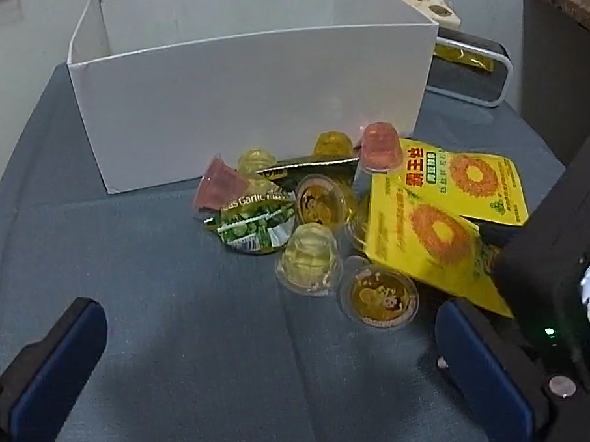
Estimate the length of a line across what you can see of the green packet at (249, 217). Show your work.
Actual size ~ 3.9 cm
Edges: (249, 194), (249, 253)
Size in pixels = 253 - 194 = 59 px
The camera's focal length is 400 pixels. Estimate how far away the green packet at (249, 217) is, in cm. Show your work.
Distance from the camera = focal length * actual size / size in pixels = 400 * 3.9 / 59 = 26.4 cm
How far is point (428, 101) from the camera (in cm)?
42.5
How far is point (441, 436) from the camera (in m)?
0.18
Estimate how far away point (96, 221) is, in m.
0.29
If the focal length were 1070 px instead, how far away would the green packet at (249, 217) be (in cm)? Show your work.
Distance from the camera = focal length * actual size / size in pixels = 1070 * 3.9 / 59 = 70.7 cm
